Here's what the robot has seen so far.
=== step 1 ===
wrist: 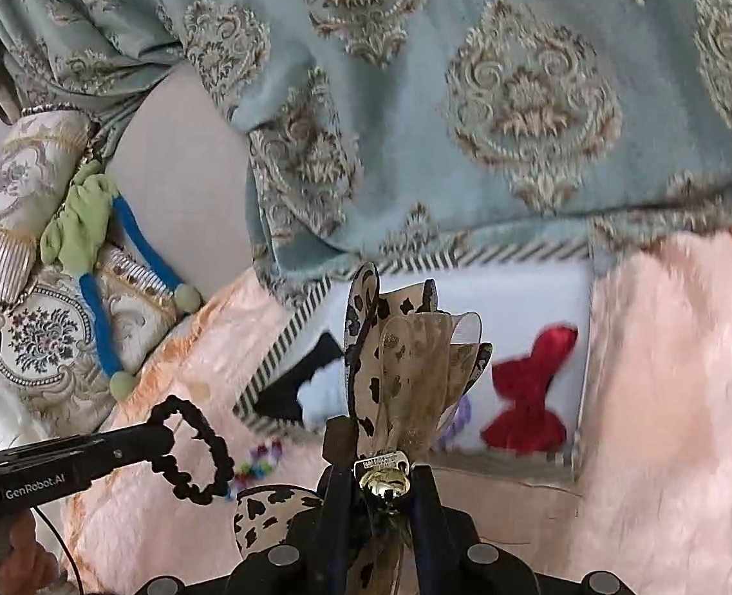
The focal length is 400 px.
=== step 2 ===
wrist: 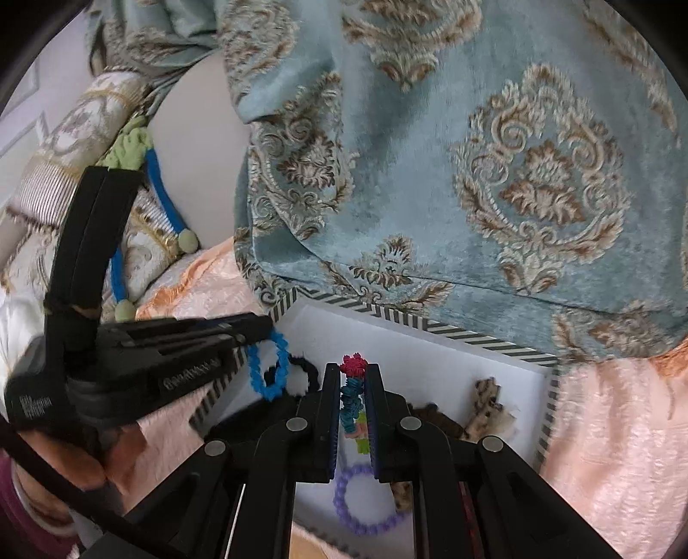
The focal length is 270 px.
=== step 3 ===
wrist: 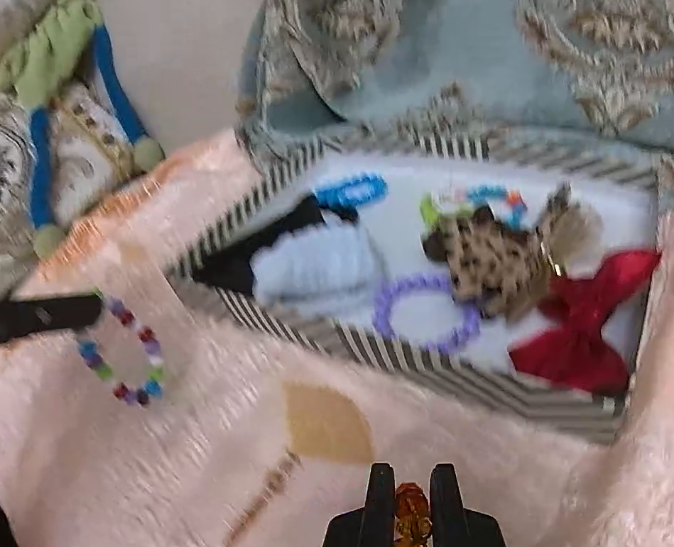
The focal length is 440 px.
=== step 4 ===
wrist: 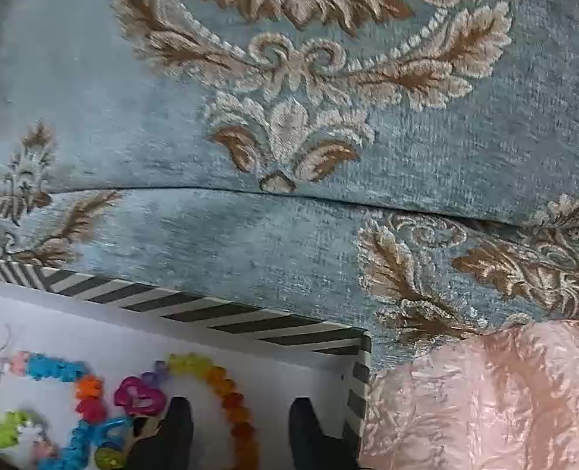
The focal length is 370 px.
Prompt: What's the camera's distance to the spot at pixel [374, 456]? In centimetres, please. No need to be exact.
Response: 12 cm

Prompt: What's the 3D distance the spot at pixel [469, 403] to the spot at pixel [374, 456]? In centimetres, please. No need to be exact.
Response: 5 cm

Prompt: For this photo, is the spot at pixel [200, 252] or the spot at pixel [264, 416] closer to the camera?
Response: The spot at pixel [264, 416]

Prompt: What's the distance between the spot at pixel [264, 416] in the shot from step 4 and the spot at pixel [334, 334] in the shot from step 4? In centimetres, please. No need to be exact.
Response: 4 cm

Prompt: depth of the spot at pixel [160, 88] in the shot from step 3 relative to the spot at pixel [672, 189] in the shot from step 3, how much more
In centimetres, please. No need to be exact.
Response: 48 cm

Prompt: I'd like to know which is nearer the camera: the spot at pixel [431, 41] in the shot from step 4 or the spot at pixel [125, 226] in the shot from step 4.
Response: The spot at pixel [431, 41] in the shot from step 4

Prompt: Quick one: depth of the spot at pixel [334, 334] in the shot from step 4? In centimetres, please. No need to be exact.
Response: 13 cm

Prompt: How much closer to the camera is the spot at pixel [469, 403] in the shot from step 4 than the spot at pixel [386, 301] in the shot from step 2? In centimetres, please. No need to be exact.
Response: 21 cm

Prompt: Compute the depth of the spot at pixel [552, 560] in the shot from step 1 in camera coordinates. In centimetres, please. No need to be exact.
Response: 16 cm

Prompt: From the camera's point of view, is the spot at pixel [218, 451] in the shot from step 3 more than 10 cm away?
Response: Yes

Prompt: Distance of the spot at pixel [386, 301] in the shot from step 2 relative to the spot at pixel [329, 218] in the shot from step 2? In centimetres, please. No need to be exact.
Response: 15 cm

